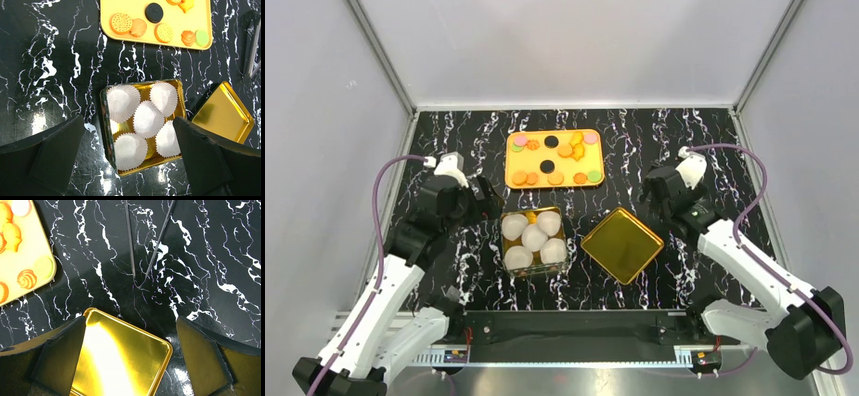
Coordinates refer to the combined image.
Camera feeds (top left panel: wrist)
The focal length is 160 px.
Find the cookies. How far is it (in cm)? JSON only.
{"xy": [121, 23], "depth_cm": 34.2}
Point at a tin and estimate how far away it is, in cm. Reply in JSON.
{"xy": [105, 122], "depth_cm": 31.6}
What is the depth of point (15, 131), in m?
0.280
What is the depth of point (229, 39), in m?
0.479
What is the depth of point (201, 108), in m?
0.413
